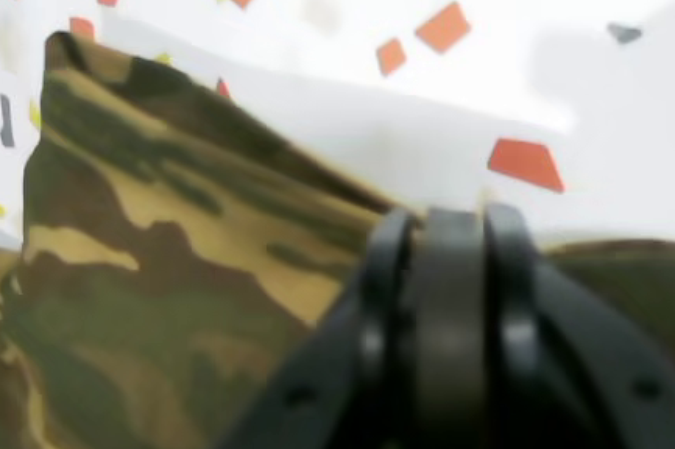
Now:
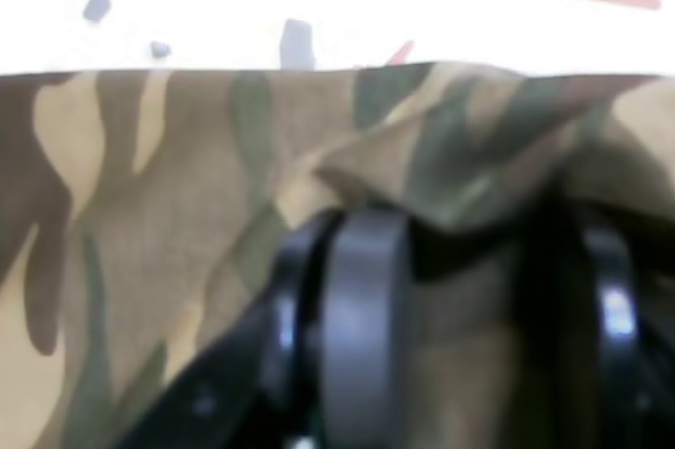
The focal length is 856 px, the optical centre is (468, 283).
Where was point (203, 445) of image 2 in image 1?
on the gripper
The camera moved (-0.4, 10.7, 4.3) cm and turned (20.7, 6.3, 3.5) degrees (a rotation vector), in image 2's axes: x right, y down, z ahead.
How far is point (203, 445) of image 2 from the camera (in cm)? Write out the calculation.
Same point in image 1: it moves with the camera, so can't triangulate
Depth: about 7.5 cm
